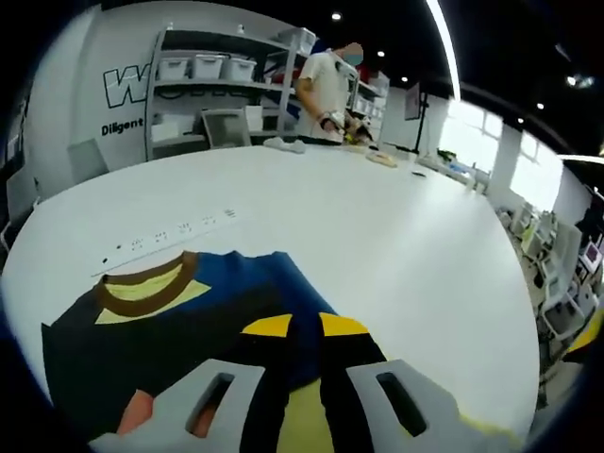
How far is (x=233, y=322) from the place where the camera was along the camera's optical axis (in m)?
0.151

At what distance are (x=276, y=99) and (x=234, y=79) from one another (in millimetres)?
1165

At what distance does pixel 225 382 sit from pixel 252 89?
276.7cm

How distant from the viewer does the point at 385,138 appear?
469.2cm

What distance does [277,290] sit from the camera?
0.188 metres

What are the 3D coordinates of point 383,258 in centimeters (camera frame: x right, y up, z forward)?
(11.1, -4.6, 27.3)

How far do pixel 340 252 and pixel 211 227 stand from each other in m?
0.191

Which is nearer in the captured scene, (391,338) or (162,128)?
(391,338)

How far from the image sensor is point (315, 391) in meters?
0.111

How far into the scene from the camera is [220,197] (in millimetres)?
368

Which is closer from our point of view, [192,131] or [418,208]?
[418,208]

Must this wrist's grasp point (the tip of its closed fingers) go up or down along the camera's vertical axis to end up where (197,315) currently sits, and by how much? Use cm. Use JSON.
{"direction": "down", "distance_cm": 3.0}

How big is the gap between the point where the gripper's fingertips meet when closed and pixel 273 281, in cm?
7.9

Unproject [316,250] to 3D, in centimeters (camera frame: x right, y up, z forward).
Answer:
(1.3, -3.3, 26.9)

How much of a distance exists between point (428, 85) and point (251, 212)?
6.235 metres

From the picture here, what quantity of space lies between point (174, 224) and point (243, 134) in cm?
103.4

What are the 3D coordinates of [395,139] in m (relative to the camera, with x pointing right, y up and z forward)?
(2.358, 2.292, 4.572)

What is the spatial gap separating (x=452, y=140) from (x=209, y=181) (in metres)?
5.887

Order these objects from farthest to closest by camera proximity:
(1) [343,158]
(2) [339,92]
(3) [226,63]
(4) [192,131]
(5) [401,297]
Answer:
1. (4) [192,131]
2. (3) [226,63]
3. (2) [339,92]
4. (1) [343,158]
5. (5) [401,297]

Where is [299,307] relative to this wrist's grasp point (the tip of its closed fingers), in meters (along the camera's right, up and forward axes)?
(-0.004, -0.023, 0.048)

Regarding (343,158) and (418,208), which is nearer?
(418,208)

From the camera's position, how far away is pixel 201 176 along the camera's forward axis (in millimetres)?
463

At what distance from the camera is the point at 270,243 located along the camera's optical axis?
0.268m

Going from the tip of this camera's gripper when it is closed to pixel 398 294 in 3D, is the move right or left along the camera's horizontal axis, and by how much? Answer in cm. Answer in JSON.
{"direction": "right", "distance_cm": 11.2}

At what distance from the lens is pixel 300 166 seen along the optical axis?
650 mm

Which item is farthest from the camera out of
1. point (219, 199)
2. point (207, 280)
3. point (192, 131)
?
point (192, 131)

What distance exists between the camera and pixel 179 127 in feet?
5.018
